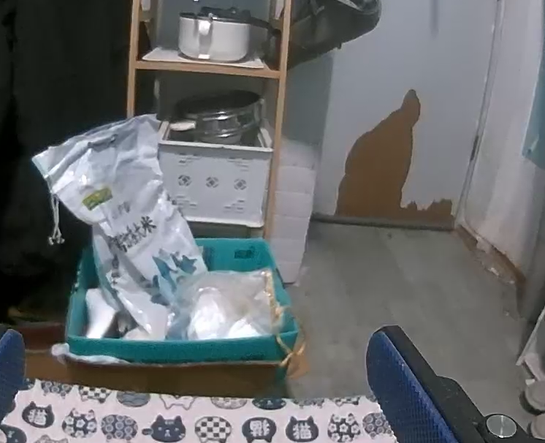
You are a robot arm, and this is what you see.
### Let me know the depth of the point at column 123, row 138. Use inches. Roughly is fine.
27 in

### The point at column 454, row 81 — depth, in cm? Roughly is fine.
166 cm

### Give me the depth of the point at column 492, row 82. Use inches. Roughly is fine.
65 in

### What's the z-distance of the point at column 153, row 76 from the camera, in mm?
992 mm

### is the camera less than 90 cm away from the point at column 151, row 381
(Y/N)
Y

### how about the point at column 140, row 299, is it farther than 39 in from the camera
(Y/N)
N

